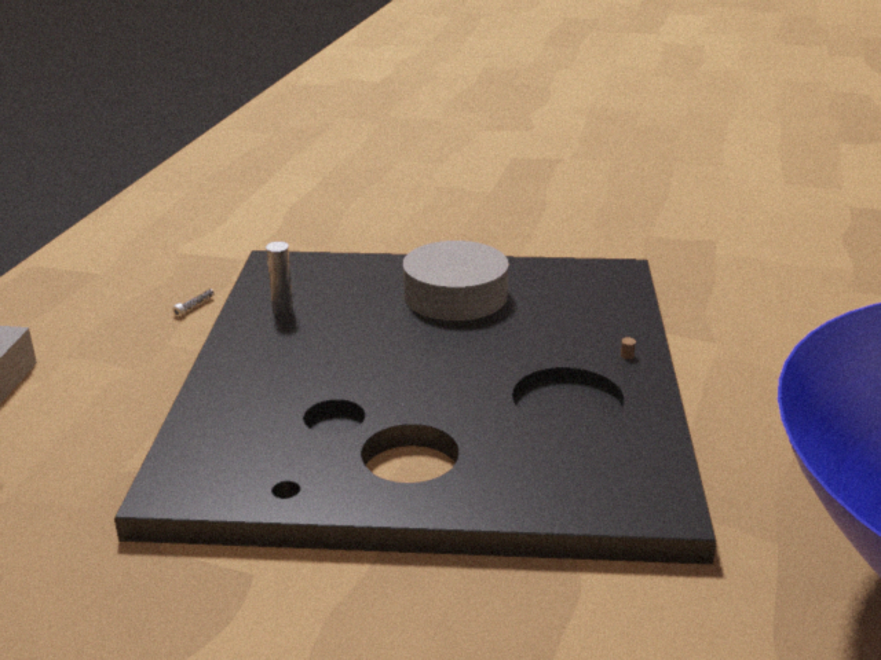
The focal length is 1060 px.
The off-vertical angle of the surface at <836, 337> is 25°.
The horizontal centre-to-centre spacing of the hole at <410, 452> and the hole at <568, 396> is 7.3 centimeters.
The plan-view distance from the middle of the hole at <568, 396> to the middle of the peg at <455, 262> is 9.9 centimeters.
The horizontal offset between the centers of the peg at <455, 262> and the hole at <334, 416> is 11.3 centimeters.
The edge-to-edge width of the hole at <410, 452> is 3.7 centimeters.
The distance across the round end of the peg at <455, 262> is 4.9 centimeters.
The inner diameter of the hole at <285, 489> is 1.0 centimeters.
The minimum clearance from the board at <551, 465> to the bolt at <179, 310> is 1.1 centimeters.
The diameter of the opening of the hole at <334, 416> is 2.5 centimeters.
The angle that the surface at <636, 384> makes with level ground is 0°.
